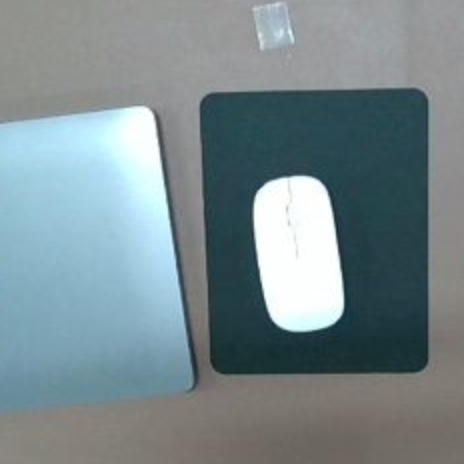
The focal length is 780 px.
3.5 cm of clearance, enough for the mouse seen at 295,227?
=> no
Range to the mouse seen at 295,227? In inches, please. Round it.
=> 22 in
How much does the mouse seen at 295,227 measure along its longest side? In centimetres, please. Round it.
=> 11 cm
